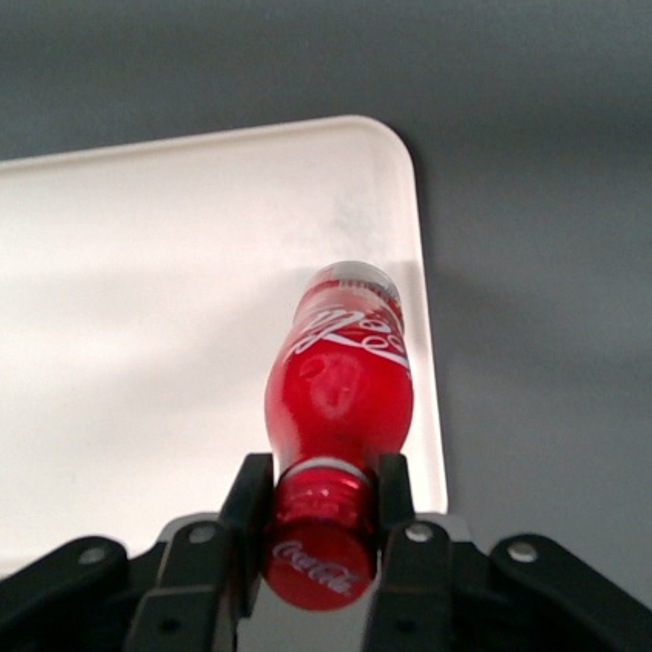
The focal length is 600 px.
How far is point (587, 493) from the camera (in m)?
0.371
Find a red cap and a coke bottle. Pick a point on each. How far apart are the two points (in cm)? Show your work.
Red cap: at (322, 558), depth ≈ 12.7 cm
Coke bottle: at (340, 370), depth ≈ 18.2 cm
Gap in the image plane ≈ 3.3 cm
Depth gap = 18.2 - 12.7 = 5.5 cm
Total distance = sqrt(gap in the image plane^2 + depth gap^2) = sqrt(3.3^2 + 5.5^2) = 6.4 cm
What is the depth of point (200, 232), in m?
0.354
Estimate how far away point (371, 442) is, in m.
0.166
